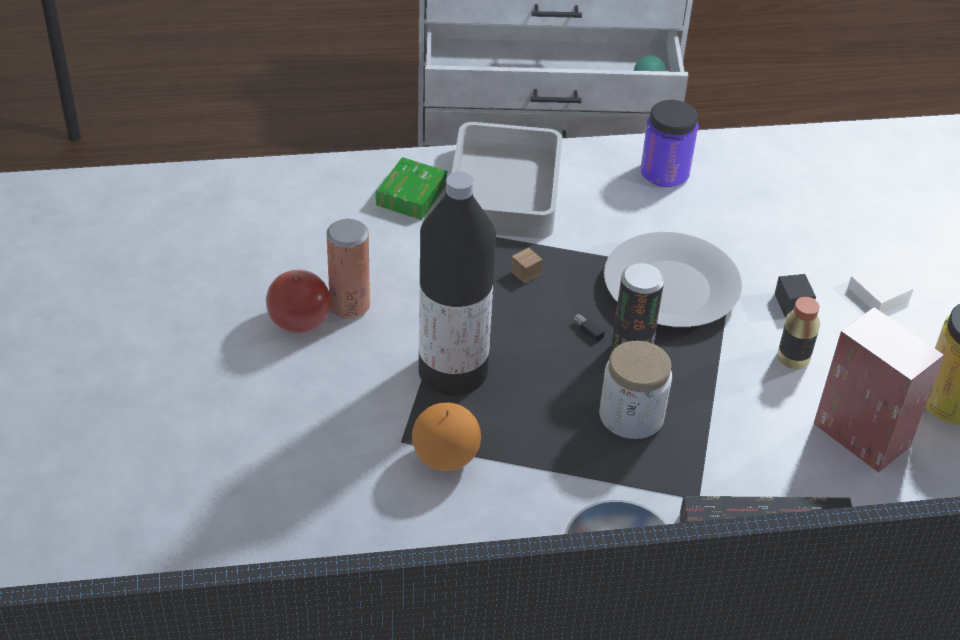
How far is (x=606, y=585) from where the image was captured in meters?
1.390

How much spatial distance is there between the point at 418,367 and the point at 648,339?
0.291m

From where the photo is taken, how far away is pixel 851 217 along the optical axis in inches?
84.05

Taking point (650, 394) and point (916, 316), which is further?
point (916, 316)

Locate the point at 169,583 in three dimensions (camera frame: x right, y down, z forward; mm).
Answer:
(-270, 229, 1304)

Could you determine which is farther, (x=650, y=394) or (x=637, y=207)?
(x=637, y=207)

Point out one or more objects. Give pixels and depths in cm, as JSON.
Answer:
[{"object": "jar", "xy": [635, 389], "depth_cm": 176.0}, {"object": "plate", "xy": [687, 276], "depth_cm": 202.7}]

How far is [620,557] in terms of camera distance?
1362mm

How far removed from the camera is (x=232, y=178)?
7.035ft

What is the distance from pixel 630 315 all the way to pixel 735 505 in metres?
0.278

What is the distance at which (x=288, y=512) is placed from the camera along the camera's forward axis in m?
1.728

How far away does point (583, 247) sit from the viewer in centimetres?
206.9

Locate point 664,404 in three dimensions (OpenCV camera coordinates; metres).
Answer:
(0.222, 0.101, 1.798)

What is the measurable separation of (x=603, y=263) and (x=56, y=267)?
2.414 feet

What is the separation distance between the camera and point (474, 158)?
2.192m

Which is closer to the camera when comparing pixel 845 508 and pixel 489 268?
pixel 845 508

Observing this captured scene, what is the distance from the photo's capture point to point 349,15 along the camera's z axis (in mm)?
3831

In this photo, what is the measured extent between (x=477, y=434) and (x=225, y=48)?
86.99 inches
